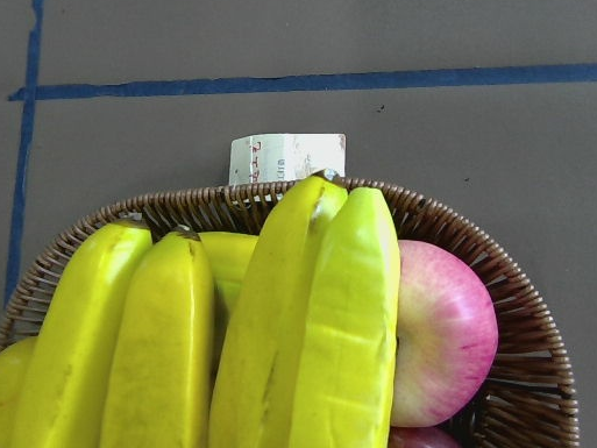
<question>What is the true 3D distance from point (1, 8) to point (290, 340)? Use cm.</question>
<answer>The Euclidean distance from point (1, 8) to point (290, 340) measures 33.9 cm.</answer>
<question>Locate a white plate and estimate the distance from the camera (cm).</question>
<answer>This image doesn't seem to have a white plate in it.</answer>
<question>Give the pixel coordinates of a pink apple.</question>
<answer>(446, 328)</answer>
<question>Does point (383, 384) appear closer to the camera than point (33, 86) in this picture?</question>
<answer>yes</answer>
